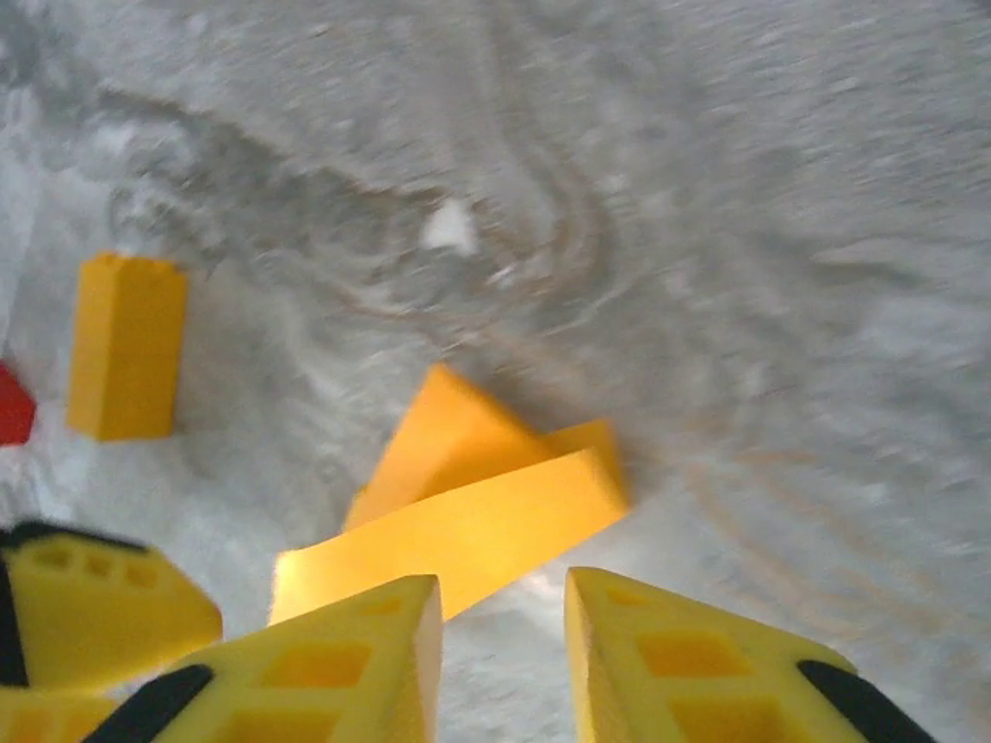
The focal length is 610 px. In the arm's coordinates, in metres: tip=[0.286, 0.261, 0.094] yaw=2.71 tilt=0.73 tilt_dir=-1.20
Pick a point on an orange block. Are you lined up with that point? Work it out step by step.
Orange block: at (456, 440)
Going straight down, the gripper lands at: (667, 512)
Error right in the picture ≈ -0.057 m
Error up in the picture ≈ 0.019 m
Picture right, in the arm's axes = (cos(yaw), sin(yaw)) = (cos(2.71), sin(2.71)) = (-0.908, 0.418)
Picture up, in the arm's axes = (-sin(yaw), cos(yaw)) = (-0.418, -0.908)
Move = error right * picture right + error up * picture up = -0.057 * (-0.908, 0.418) + 0.019 * (-0.418, -0.908) = (0.044, -0.041) m
Goal = tip + move = (0.286, 0.261) + (0.044, -0.041) = (0.330, 0.220) m
Distance to move = sqrt(0.044^2 + (-0.041)^2) = 0.060 m
Lined up (within 0.02 m)? 0.060 >= 0.02, so no
